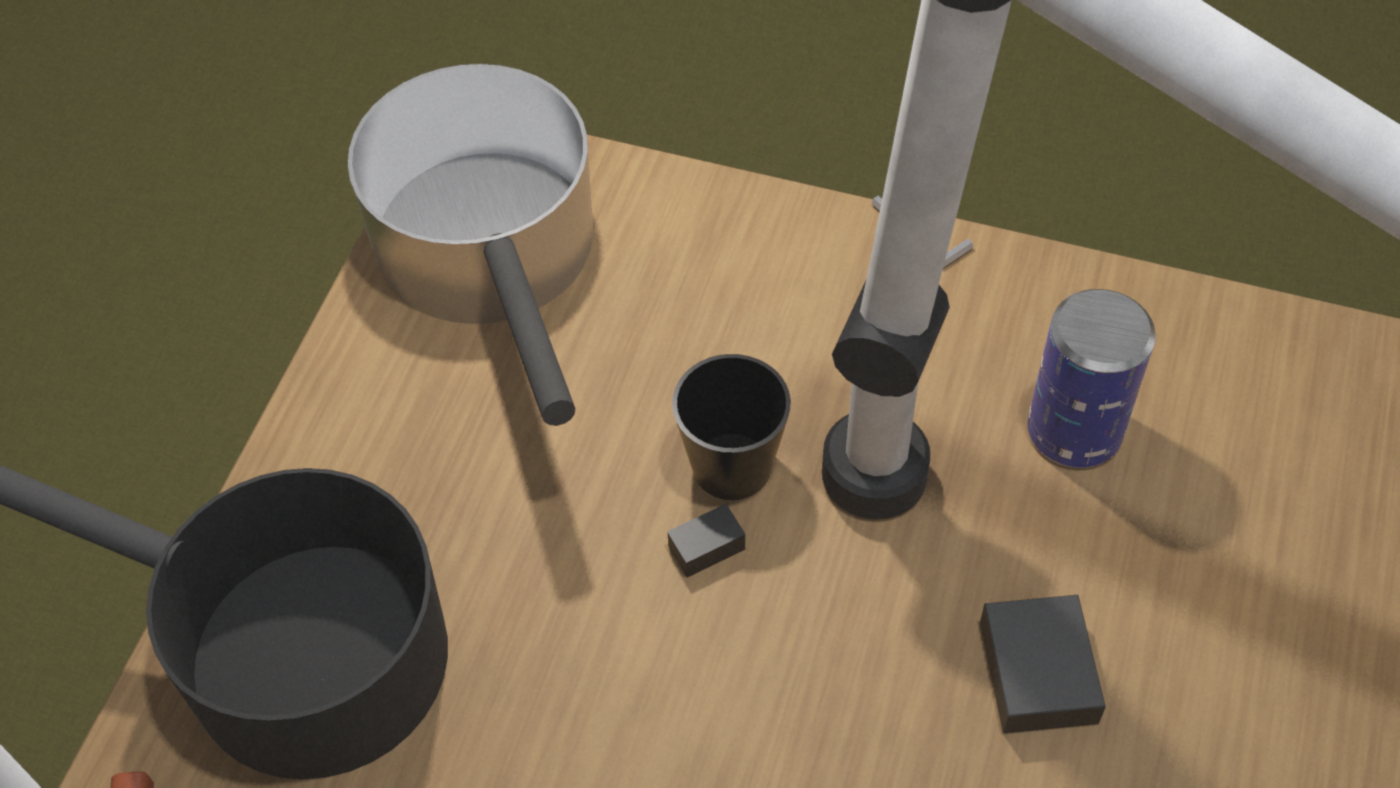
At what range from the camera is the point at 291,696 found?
1.122m

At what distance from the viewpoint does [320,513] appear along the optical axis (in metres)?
1.148

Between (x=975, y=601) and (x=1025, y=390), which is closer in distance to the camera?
(x=975, y=601)

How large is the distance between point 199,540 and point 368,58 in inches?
52.44

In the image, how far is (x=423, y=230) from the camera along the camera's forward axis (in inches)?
52.56

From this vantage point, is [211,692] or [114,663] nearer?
[211,692]

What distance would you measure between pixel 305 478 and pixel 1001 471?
464 mm

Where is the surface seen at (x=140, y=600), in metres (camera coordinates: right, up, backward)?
(-0.593, -0.219, -1.879)

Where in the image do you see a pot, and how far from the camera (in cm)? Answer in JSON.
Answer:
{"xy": [283, 613], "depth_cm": 115.5}

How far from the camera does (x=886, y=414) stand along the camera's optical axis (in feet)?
3.639

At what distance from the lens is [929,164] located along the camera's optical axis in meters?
0.910

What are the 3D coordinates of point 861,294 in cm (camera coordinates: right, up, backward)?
(9.7, 6.0, -106.9)

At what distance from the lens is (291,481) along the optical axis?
1116 millimetres

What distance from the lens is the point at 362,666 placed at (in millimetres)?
1133

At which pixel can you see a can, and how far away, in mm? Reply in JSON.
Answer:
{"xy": [1090, 377], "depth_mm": 1120}

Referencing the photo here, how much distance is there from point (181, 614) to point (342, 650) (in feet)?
0.337

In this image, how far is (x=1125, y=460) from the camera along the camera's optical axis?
1213 mm

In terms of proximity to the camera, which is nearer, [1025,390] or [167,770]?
[167,770]
